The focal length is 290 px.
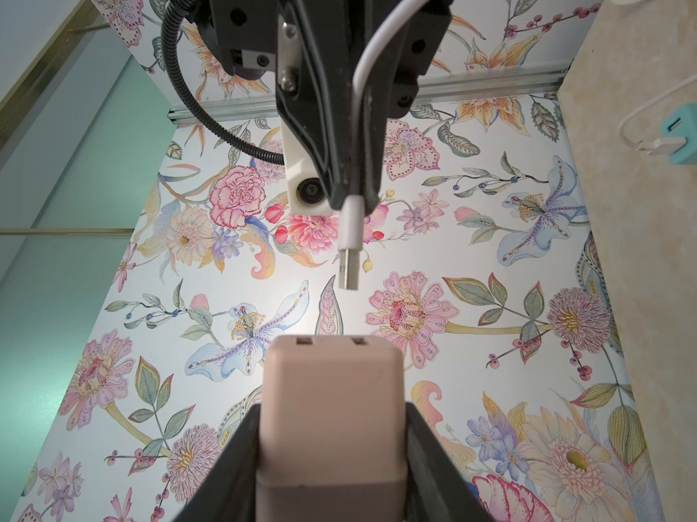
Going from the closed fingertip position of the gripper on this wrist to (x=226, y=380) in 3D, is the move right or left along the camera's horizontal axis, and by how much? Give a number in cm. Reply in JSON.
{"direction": "left", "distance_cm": 21.4}

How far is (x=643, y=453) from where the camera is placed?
394 mm

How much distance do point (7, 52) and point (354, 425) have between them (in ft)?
7.14

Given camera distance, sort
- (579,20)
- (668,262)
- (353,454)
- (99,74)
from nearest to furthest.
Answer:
(353,454)
(668,262)
(579,20)
(99,74)

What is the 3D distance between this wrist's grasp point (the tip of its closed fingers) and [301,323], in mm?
451

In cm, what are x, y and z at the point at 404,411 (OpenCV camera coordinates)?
(1.5, 3.9, 8.4)

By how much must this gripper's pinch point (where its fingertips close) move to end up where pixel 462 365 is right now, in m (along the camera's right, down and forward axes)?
(0.179, 0.102, 0.368)

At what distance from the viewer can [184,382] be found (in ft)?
1.74

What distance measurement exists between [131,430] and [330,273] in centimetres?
44.1

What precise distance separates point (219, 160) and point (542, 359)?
0.79 m

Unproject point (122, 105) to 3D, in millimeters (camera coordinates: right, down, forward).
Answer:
(-900, -580, 1108)

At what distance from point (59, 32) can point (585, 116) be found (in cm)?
229.8

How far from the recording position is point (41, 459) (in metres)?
0.51

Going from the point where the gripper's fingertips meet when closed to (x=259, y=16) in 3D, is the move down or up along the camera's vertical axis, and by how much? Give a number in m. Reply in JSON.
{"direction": "up", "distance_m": 0.142}

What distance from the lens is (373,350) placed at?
8.3cm

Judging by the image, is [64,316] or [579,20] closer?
[579,20]

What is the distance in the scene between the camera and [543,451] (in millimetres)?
408

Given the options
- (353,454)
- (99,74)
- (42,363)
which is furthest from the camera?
(99,74)

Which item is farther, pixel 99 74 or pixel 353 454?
pixel 99 74

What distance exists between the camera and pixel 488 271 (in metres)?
0.52

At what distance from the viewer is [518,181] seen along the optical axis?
1.884ft

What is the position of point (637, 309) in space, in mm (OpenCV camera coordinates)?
(360, 56, 385)

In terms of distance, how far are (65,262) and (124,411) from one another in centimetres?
56.8

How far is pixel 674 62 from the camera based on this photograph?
33.7cm

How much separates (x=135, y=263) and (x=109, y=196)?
1.360 feet

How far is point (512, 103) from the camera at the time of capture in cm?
65.0

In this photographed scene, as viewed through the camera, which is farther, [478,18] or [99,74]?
[99,74]
